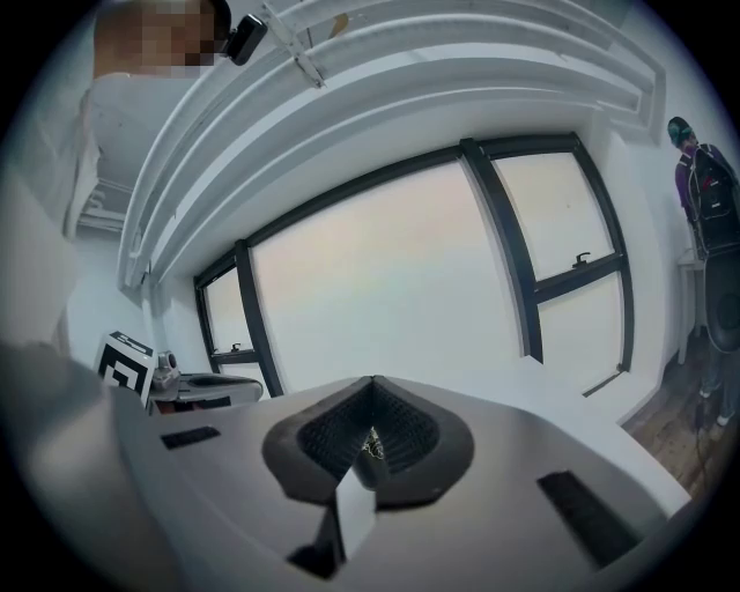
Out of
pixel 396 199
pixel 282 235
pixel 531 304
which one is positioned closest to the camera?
pixel 531 304

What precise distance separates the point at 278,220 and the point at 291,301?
61.3 centimetres

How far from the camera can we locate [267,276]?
1238 millimetres

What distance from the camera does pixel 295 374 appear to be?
119.1 centimetres

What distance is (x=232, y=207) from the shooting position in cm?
87.7

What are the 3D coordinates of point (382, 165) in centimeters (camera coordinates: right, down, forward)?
(5.9, -75.3, 91.0)

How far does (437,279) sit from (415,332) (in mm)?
314

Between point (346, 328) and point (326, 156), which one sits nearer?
point (326, 156)

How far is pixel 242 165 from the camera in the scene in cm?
78.8

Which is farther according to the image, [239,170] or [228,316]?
[228,316]

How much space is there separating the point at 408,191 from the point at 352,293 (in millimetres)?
690

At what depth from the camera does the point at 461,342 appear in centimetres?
86.6

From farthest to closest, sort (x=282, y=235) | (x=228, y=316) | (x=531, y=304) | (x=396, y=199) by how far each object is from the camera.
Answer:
(x=228, y=316), (x=282, y=235), (x=396, y=199), (x=531, y=304)

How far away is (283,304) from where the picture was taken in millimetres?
1195

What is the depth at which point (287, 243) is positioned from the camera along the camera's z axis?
3.850 feet

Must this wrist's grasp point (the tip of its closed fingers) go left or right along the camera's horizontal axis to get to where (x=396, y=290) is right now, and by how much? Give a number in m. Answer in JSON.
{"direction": "right", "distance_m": 0.140}

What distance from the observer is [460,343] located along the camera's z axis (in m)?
0.868

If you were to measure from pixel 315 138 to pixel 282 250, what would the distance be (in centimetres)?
77.8

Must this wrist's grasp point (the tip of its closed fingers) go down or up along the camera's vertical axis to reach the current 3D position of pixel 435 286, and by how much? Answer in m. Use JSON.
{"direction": "up", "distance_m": 0.083}

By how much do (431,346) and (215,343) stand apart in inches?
86.37

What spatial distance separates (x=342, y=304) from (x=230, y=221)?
98.5 cm

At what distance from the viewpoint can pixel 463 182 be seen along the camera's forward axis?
83.2 cm

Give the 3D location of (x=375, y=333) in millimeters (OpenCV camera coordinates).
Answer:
(18, 245, 1002)

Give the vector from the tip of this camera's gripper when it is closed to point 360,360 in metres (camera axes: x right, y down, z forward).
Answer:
(-0.067, 0.371, 0.928)

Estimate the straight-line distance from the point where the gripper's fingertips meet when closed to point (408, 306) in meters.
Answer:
0.863

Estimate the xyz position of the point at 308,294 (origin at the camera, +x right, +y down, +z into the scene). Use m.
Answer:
(-0.429, 0.017, 1.128)

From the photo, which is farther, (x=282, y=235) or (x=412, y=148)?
(x=282, y=235)
